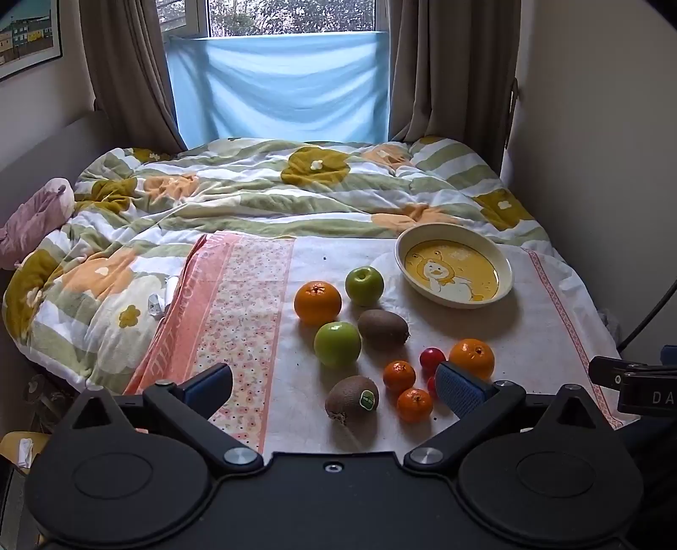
in the picture how much farther away the surface at (201,84) is than the surface at (527,518)
Answer in centimetres. Round it.
=> ~126 centimetres
How far does the camera sit from the surface at (389,59) in centimetres? Round it.
=> ~113 centimetres
what's the real distance the surface at (450,384) to the surface at (254,198)
Answer in centimetres. Round it.
=> ~96 centimetres
what's the real distance the surface at (527,518) to the surface at (201,84)
Answer in centimetres. Round it.
=> ~185 centimetres
I need to know: is the surface at (254,198) nearer the camera than the surface at (485,523) is?
=> no
Please report the distance between the lens and the surface at (450,384). Answer in centimetres. Round it.
=> ~13 centimetres
Need depth of the surface at (314,172) from the camera. Answer in centimetres. Round it.
=> ~108 centimetres
